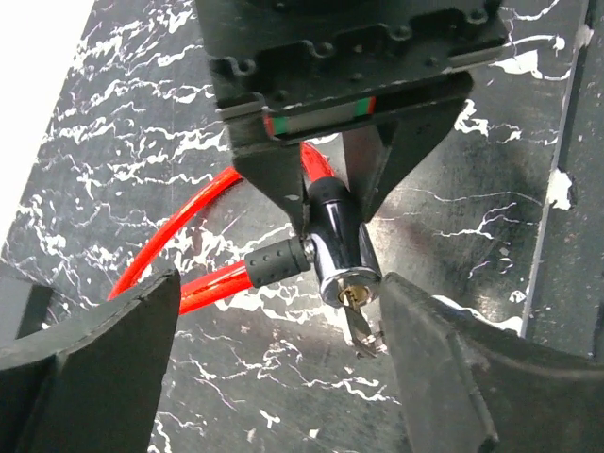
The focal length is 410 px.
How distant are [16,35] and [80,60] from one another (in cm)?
9.1

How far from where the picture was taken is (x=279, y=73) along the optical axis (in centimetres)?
10.6

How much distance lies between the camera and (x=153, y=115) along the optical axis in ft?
1.504

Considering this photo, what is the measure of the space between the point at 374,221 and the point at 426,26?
0.166 meters

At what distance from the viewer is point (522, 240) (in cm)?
21.5

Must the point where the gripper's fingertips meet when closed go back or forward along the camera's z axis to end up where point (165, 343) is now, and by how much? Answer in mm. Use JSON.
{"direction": "back", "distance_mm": 20}

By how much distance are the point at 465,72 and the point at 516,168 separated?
13.1cm

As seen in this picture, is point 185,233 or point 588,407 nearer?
point 588,407

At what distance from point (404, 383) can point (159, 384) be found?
0.074 metres

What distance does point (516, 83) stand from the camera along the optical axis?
239 mm

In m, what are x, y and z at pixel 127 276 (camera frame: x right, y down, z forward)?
(-0.155, 0.045, 0.356)

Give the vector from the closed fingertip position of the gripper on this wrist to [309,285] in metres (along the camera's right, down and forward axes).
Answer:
(0.013, 0.021, 0.130)

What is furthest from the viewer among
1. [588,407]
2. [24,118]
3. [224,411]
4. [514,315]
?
[24,118]

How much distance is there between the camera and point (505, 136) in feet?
0.770

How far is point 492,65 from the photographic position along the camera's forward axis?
0.251 metres

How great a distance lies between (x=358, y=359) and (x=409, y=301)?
144mm

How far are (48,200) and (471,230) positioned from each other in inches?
21.99

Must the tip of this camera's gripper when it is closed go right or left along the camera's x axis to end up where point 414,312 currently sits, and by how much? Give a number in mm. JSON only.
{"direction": "right", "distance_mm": 38}

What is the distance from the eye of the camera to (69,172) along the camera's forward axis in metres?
0.544

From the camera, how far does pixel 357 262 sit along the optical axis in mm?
149

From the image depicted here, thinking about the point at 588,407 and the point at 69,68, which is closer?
the point at 588,407

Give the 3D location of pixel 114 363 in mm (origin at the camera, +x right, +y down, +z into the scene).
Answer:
(-43, 31, 91)

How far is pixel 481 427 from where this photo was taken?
7.3cm

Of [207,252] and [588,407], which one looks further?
[207,252]

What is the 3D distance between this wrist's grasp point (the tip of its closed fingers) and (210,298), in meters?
0.046

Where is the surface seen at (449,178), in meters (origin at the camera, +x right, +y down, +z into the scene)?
(0.087, -0.028, 0.245)

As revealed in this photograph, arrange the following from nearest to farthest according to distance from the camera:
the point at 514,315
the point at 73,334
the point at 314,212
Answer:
the point at 73,334
the point at 314,212
the point at 514,315
